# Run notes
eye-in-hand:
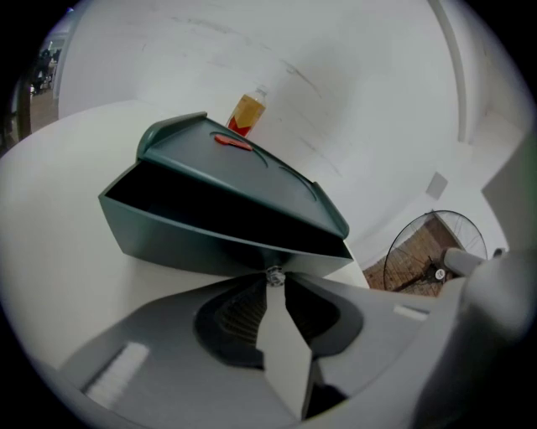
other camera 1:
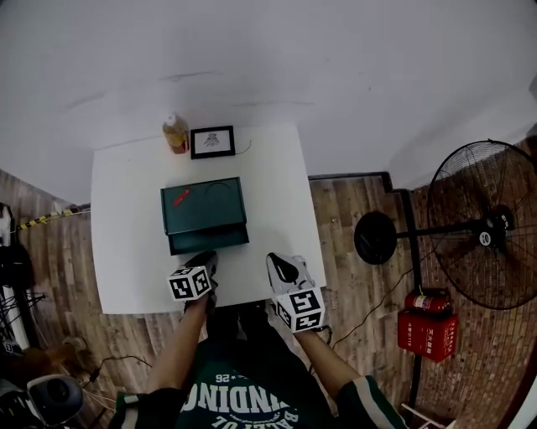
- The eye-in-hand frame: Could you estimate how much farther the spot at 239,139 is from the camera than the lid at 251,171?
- Approx. 0.045m.
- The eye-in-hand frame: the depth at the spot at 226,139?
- Approx. 0.135m.
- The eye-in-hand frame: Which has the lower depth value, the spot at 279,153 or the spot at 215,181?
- The spot at 215,181.
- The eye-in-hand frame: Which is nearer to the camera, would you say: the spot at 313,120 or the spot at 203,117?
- The spot at 203,117.
